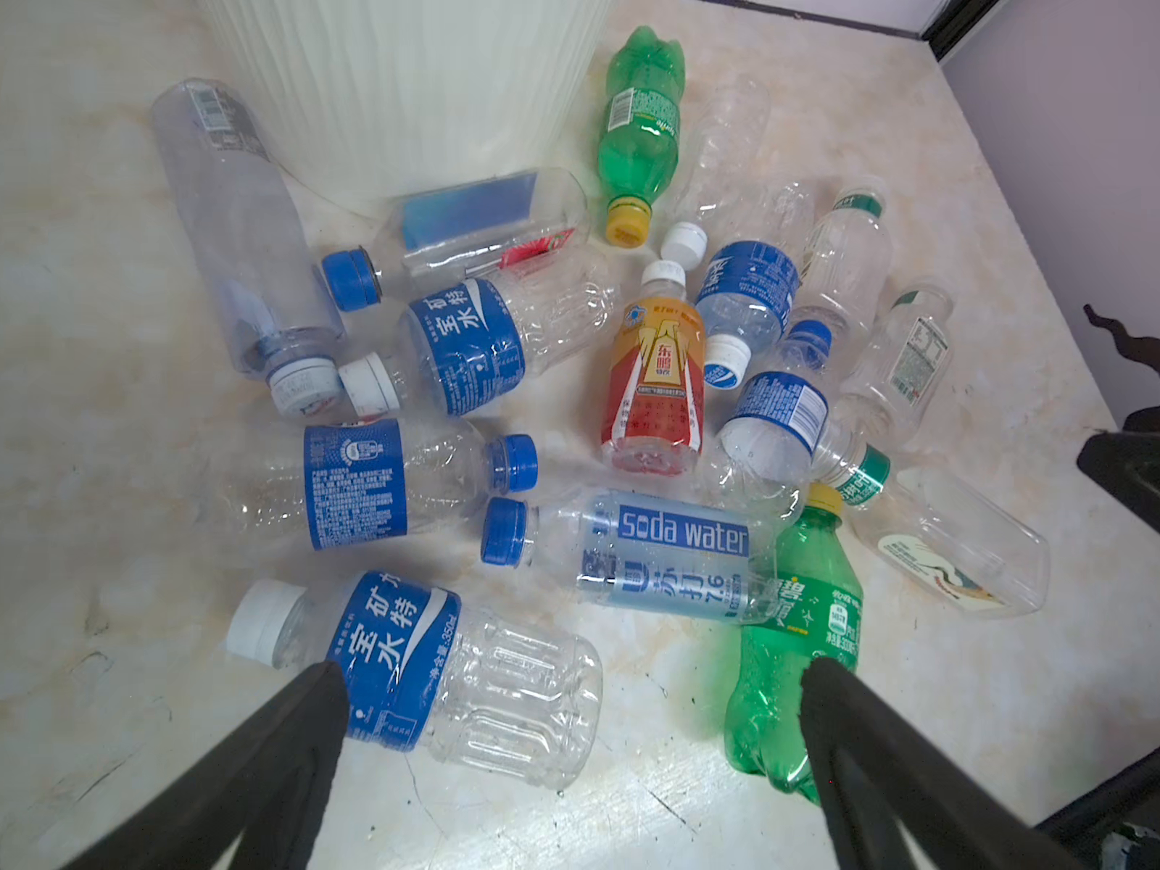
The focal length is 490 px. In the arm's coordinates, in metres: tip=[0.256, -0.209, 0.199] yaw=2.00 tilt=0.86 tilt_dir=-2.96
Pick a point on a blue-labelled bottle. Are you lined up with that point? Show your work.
Blue-labelled bottle: at (422, 671)
Spot straight below the gripper: (482, 648)
Offset right in the picture ≈ -0.025 m
Offset up in the picture ≈ -0.007 m
Picture right, in the arm's axes = (cos(yaw), sin(yaw)) = (cos(2.00), sin(2.00)) = (-0.416, 0.909)
Picture up, in the arm's axes = (-sin(yaw), cos(yaw)) = (-0.909, -0.416)
Move = offset right * picture right + offset up * picture up = -0.025 * (-0.416, 0.909) + (-0.007) * (-0.909, -0.416) = (0.017, -0.020) m
Goal = tip + move = (0.256, -0.209) + (0.017, -0.020) = (0.273, -0.229) m
Distance to move = sqrt(0.017^2 + (-0.020)^2) = 0.026 m
Lined up (within 0.02 m)? 0.026 >= 0.02, so no
